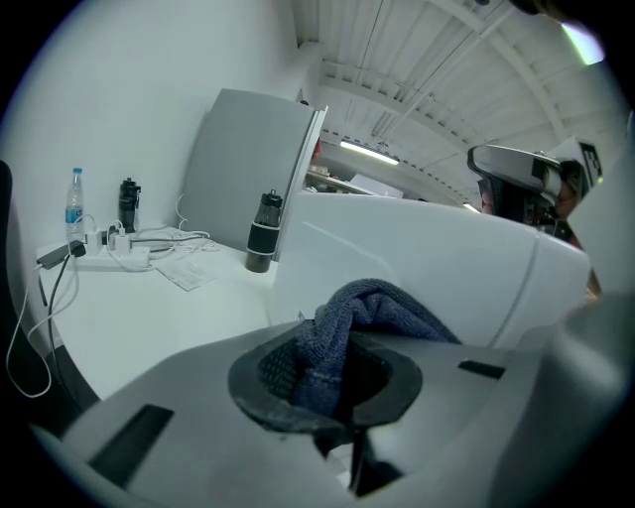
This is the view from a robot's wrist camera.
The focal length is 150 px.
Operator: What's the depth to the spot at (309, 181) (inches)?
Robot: 127.2 in from the camera.
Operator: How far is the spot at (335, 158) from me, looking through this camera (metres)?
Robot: About 3.337 m.
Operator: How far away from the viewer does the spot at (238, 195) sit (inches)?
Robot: 23.8 in or so.
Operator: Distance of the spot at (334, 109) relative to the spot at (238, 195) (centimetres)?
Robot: approx 274.8 cm
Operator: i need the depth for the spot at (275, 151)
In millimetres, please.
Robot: It's about 585 mm away.
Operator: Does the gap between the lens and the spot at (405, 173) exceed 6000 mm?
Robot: no
